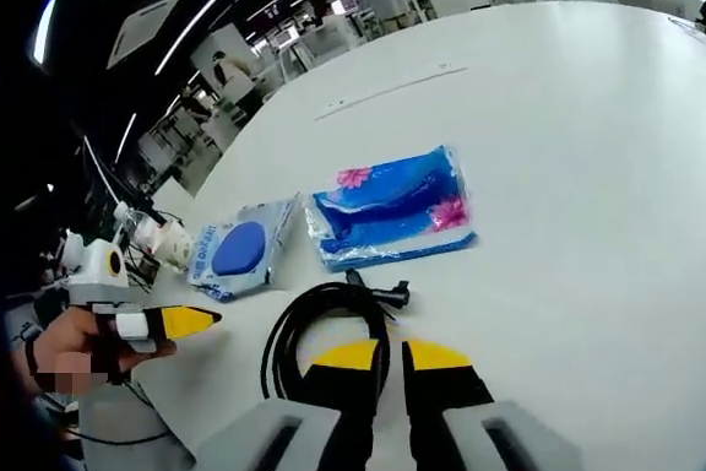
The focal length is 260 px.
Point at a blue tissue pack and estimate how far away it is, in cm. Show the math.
Pixel: (395, 210)
Edge pixels: (308, 229), (466, 194)
Size in the image = sqrt((466 - 308)^2 + (229 - 194)^2) = 162 px
Physical size ≈ 13.5 cm
Depth = focal length * physical size / size in the image = 260 * 13.5 / 162 = 21.7 cm
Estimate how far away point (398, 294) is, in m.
0.155
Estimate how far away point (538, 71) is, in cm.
27.0
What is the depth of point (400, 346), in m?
0.150
